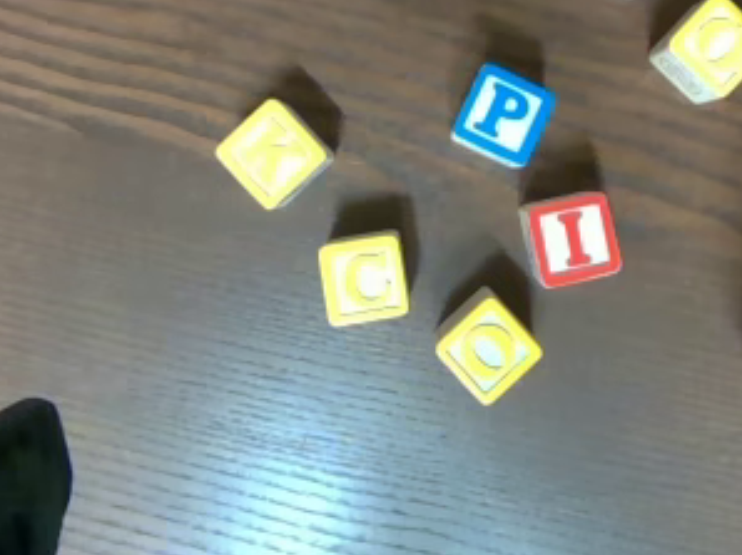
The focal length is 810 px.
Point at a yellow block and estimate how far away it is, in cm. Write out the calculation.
Location: (359, 262)
Edges: (356, 236), (370, 320)
Span in the image = √((370 − 356)² + (320 − 236)²) = 85 px
Real span ≈ 3.1 cm
Depth = focal length × real span / span in the image = 810 × 3.1 / 85 = 29.5 cm
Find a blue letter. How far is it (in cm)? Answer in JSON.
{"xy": [509, 103], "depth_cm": 29.9}
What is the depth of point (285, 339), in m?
0.325
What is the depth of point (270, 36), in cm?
32.7
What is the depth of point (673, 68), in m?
0.317
